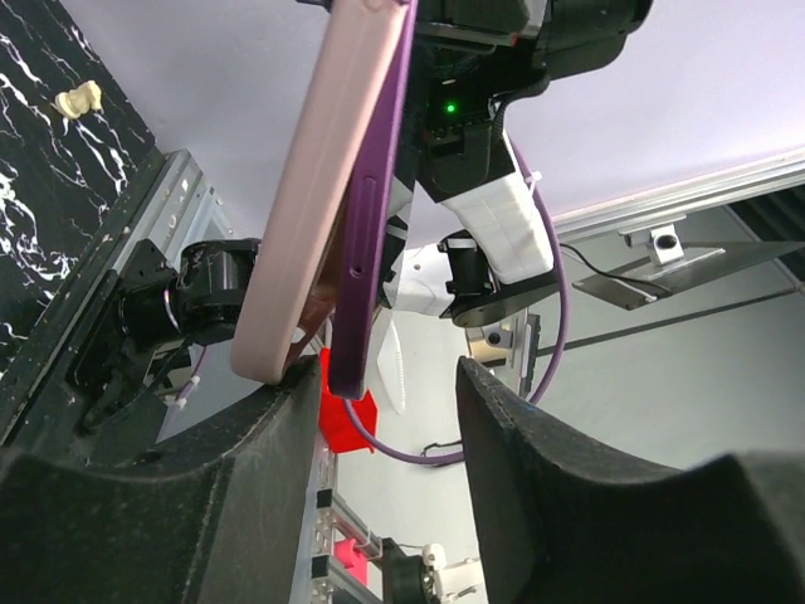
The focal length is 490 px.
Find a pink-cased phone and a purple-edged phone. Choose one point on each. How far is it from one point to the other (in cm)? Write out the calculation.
Pink-cased phone: pixel (283, 305), depth: about 9.9 cm
Purple-edged phone: pixel (370, 183), depth: about 9.0 cm
Offset in the image plane: about 2.8 cm
Depth offset = 9.9 - 9.0 = 0.9 cm
Distance = sqrt(offset in the image plane^2 + depth offset^2) = sqrt(2.8^2 + 0.9^2) = 2.9 cm
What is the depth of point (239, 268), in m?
0.446
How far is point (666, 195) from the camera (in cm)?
73.9
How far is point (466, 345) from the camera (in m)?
2.789
